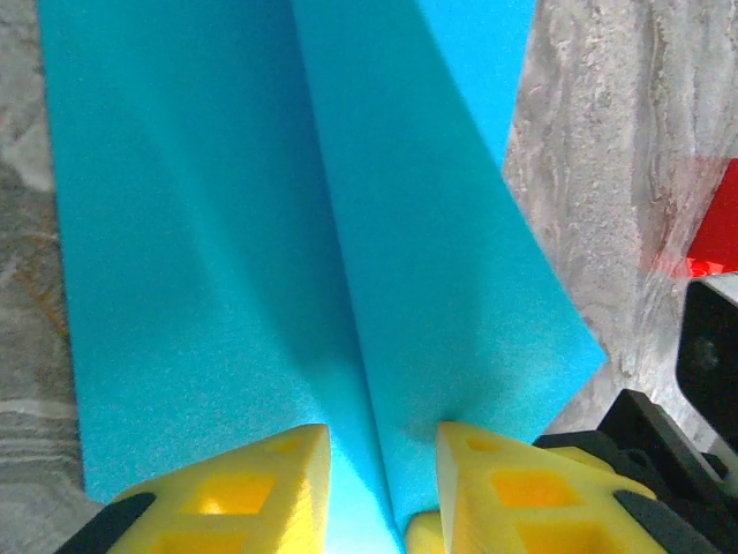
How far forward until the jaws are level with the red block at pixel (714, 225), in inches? Around 8.0in
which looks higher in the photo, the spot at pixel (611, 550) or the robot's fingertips The robot's fingertips
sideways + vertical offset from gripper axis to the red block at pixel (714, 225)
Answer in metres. 0.211m to the right; 0.021m down
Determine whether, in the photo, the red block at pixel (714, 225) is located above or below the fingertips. Above
